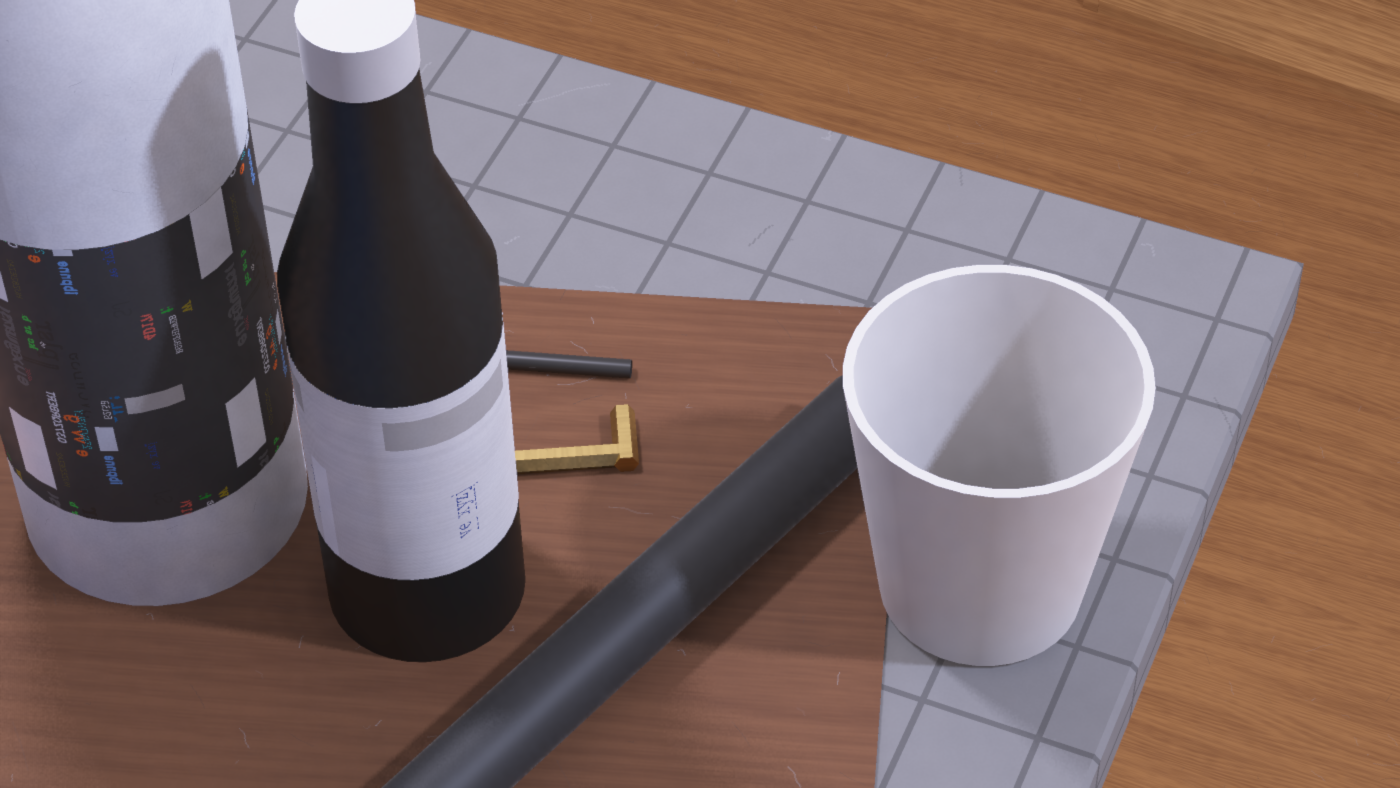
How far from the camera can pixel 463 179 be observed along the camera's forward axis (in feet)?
3.540

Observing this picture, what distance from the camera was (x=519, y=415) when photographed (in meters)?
1.006

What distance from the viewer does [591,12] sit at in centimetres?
241.5

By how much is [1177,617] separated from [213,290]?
124.4 cm

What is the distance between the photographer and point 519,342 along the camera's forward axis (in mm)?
1027

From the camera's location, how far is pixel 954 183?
1.075m

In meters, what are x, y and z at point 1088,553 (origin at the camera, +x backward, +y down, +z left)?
(-0.907, 0.046, -0.111)

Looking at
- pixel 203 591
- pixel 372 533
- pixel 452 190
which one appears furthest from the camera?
pixel 203 591

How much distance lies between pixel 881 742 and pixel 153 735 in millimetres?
213

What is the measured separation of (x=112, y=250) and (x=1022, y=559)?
0.265m

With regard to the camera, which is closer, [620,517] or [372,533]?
[372,533]

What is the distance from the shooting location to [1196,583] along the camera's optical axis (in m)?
2.044

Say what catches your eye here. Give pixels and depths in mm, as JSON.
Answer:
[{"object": "bottle", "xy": [397, 353], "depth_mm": 840}, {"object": "hex key", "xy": [588, 455], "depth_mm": 986}]

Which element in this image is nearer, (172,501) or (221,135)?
(221,135)

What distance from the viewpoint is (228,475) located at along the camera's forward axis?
3.045 feet

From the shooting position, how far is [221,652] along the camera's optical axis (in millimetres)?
946

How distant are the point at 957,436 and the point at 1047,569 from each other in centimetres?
7.2

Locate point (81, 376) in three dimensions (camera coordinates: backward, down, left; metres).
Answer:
(-0.879, -0.005, 0.172)
